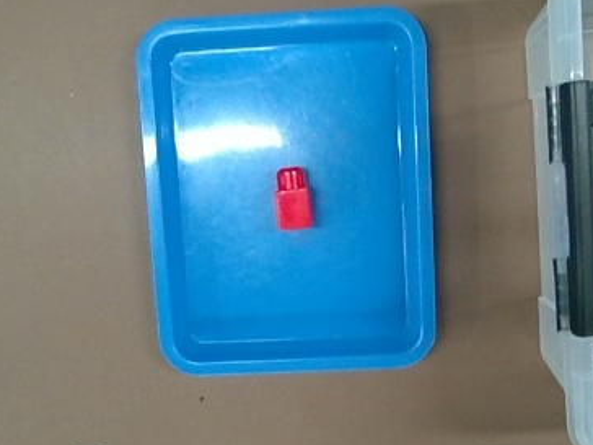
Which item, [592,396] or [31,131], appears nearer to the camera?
[592,396]

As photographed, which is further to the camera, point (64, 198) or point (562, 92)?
point (64, 198)

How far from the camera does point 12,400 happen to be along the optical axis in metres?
0.657

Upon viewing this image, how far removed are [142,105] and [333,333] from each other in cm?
28.3

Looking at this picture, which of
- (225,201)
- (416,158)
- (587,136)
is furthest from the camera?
(225,201)

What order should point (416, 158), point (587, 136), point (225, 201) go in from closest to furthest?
point (587, 136) → point (416, 158) → point (225, 201)

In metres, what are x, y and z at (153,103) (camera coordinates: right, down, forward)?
(-0.130, -0.109, 0.594)

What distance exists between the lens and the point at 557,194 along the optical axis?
444 millimetres

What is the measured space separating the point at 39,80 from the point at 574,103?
48.5 cm

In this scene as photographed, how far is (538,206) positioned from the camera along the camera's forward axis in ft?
1.964

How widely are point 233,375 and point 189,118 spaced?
0.258 meters

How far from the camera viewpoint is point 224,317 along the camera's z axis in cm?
63.4

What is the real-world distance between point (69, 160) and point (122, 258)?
10.8 cm

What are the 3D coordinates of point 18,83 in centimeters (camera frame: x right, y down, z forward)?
(-26.7, -13.3, 62.9)

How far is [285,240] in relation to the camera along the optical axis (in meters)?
0.622

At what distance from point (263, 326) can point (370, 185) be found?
177 mm

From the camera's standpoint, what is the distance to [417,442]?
0.627 metres

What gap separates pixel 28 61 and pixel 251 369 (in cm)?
36.6

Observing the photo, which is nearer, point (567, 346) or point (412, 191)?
point (567, 346)

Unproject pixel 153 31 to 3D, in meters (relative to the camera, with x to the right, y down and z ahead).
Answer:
(-0.128, -0.172, 0.587)

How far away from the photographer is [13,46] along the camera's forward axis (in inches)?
24.67

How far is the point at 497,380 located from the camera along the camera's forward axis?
61.6cm

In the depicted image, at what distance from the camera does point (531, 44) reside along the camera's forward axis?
1.879 feet
